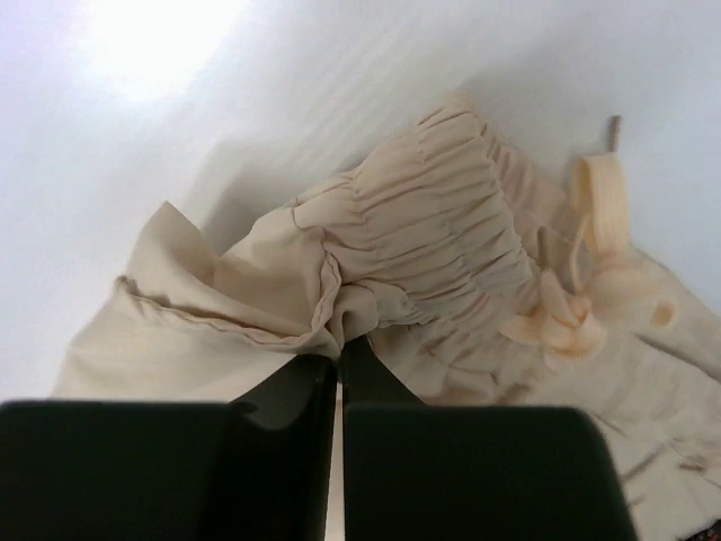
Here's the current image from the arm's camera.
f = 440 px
[request] How much greater is the camera distance to pixel (186, 165) than to pixel (322, 211) in centimeters?
[reply] About 2 cm
[request] Find the depth of pixel (295, 23). I need it in centimeters.
[reply] About 13 cm
[request] Let me know the depth of pixel (96, 77). I need it in centimeters.
[reply] About 14 cm
[request] distance from camera to pixel (673, 87) in centimeters?
[reply] About 15 cm
